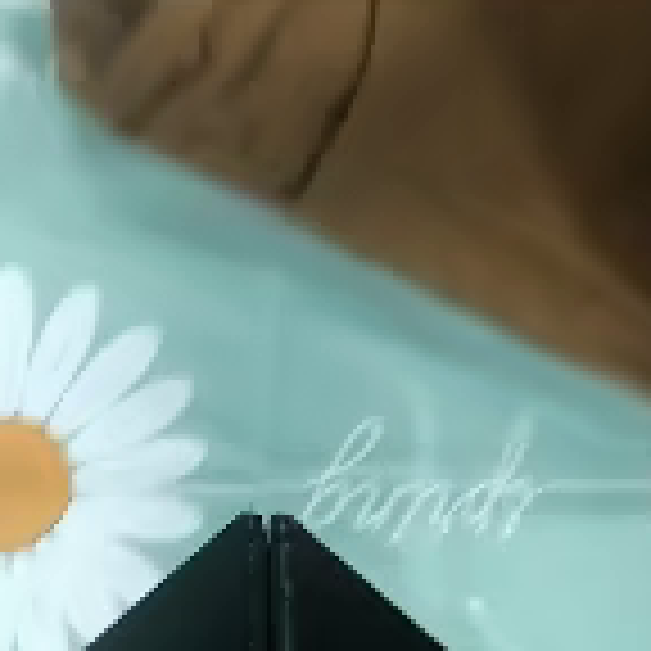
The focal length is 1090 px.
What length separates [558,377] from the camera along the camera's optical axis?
0.388 metres

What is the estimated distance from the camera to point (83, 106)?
0.976 ft

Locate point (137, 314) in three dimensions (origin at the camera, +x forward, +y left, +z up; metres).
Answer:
(0.306, 0.053, 0.003)

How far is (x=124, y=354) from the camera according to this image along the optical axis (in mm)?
304

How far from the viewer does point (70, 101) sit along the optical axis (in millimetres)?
296

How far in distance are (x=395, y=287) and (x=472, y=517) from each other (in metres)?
0.085

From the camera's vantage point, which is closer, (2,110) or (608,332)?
(2,110)

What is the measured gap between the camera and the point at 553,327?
1.265 ft

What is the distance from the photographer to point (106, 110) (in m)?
0.301

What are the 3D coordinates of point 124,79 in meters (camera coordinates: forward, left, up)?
(0.303, 0.056, 0.068)

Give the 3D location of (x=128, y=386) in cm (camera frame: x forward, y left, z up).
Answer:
(30.5, 5.6, -1.7)

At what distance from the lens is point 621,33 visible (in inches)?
15.55

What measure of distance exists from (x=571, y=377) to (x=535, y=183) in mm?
70

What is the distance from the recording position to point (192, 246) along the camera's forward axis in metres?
0.314

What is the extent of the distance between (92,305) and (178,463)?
5.3 cm

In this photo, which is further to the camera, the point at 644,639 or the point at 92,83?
the point at 644,639

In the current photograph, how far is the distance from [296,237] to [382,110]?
5.1 cm

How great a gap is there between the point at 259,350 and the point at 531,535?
0.419 ft

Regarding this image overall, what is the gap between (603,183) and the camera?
0.396 m

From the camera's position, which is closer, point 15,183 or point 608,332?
point 15,183

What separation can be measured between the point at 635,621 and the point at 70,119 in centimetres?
27.9
